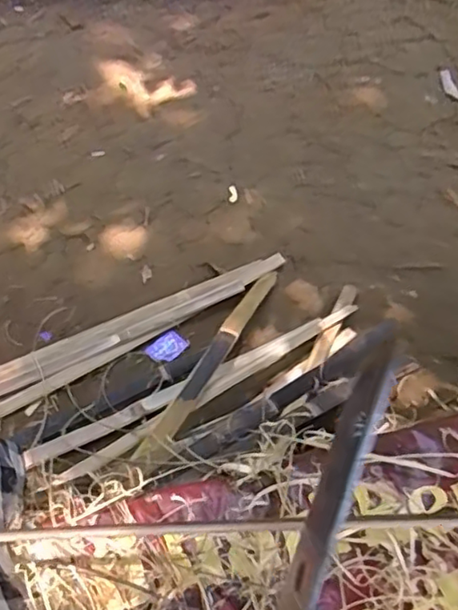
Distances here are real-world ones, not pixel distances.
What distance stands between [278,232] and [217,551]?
0.983m

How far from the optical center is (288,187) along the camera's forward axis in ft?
5.104

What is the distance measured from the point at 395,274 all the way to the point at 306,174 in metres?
0.339

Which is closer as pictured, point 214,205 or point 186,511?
point 186,511

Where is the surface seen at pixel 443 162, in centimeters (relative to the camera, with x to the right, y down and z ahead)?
(51.5, -32.7, 166.8)

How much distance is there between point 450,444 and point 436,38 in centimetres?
155.5

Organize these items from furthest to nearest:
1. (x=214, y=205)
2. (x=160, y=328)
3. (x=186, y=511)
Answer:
(x=214, y=205)
(x=160, y=328)
(x=186, y=511)

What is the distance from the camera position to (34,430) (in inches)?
43.24

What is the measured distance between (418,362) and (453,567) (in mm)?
714

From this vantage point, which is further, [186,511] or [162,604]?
[186,511]

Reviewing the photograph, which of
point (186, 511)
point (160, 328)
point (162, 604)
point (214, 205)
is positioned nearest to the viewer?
point (162, 604)

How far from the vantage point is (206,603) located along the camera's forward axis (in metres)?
0.555

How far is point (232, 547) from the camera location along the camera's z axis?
60.0 centimetres

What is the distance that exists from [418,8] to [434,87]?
1.122 feet

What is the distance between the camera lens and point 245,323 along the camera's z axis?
123.8 cm

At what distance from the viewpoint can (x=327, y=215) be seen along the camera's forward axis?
1.525 meters

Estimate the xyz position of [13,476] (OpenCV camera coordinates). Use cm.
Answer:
(-22.7, 18.1, 58.6)

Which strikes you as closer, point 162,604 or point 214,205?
point 162,604

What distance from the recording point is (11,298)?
4.207 ft

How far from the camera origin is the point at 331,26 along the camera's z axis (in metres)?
1.917

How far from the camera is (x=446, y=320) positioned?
1.393m

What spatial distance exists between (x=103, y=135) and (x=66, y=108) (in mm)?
130

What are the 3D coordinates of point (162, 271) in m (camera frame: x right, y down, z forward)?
(-0.156, -0.061, 1.378)
